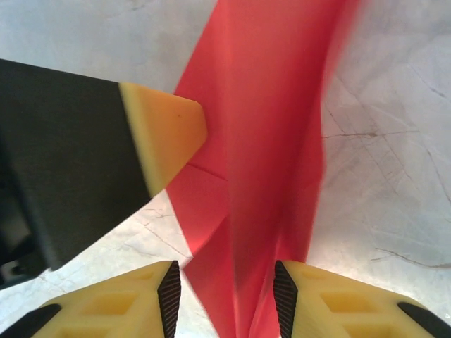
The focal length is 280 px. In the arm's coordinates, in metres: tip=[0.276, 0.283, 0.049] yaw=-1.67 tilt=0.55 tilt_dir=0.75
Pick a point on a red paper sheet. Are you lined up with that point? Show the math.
Red paper sheet: at (244, 196)
Spot straight below the gripper: (258, 240)
Error right in the picture ≈ -0.006 m
Error up in the picture ≈ 0.020 m
Picture right, in the arm's axes = (cos(yaw), sin(yaw)) = (cos(-1.67), sin(-1.67)) = (-0.099, -0.995)
Picture up, in the arm's axes = (-sin(yaw), cos(yaw)) = (0.995, -0.099)
Move = error right × picture right + error up × picture up = -0.006 × (-0.099, -0.995) + 0.020 × (0.995, -0.099) = (0.020, 0.004) m
New position = tip + move = (0.276, 0.283) + (0.020, 0.004) = (0.296, 0.287) m
Distance to move = √(0.020² + 0.004²) = 0.02040 m
Lined up (within 0.02 m)? 0.02040 ≥ 0.02, so no
